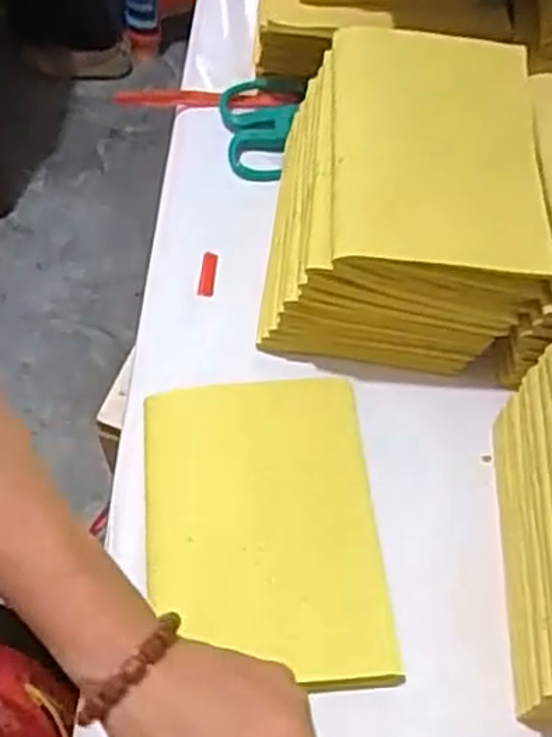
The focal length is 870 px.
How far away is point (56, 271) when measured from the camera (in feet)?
5.697

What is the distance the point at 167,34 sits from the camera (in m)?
2.000

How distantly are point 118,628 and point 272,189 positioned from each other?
0.358 meters

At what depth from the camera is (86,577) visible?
331 millimetres

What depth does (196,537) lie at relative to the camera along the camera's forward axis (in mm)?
440

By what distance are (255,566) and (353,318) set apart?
0.474 ft

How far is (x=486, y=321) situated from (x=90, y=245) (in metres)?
1.400

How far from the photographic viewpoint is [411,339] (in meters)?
0.492

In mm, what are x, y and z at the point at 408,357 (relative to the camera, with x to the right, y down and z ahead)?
(76, -6, 508)

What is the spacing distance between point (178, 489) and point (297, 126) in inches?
9.87

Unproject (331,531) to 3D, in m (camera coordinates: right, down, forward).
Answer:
(0.027, 0.081, 0.432)

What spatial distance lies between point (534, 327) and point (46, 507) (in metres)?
0.275

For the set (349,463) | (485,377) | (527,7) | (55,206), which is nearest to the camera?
(349,463)

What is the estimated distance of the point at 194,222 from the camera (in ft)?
2.013

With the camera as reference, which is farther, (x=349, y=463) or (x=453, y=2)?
(x=453, y=2)

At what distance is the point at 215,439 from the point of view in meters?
0.465

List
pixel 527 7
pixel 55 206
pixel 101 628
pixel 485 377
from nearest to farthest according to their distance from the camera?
1. pixel 101 628
2. pixel 485 377
3. pixel 527 7
4. pixel 55 206

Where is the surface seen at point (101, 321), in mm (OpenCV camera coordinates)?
(-326, -87, 1611)

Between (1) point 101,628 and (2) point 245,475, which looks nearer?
(1) point 101,628

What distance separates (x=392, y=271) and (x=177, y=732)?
24.0cm

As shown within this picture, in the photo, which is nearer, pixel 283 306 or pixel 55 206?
pixel 283 306

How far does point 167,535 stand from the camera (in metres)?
0.442

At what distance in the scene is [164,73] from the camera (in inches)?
80.15
